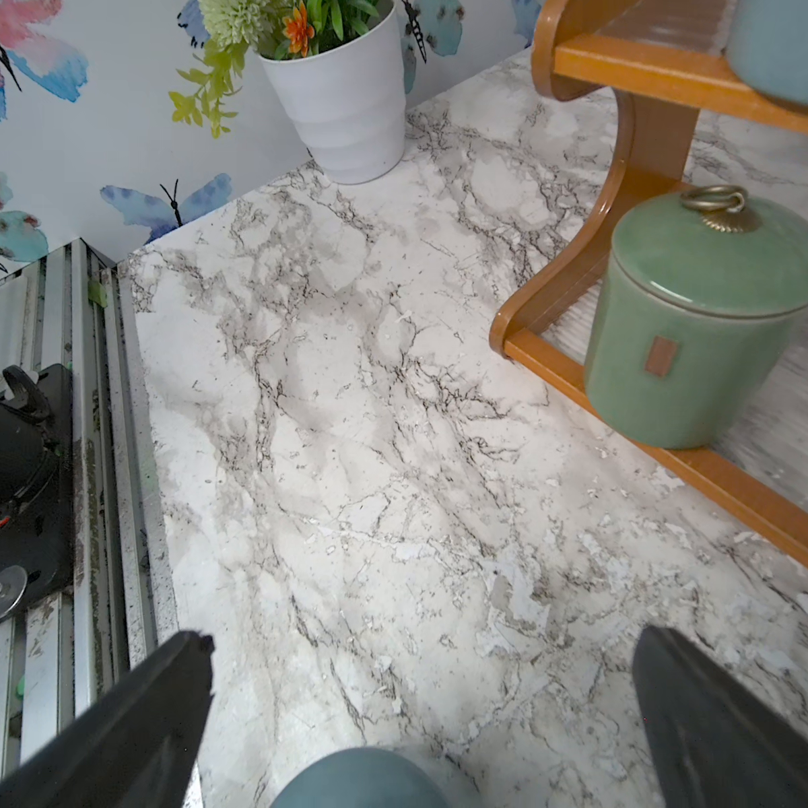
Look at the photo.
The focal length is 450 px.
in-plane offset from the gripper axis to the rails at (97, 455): left: 24.1 centimetres / down: 9.9 centimetres
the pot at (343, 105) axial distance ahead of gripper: 38.9 centimetres
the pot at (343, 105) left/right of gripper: left
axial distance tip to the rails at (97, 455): 22.4 centimetres
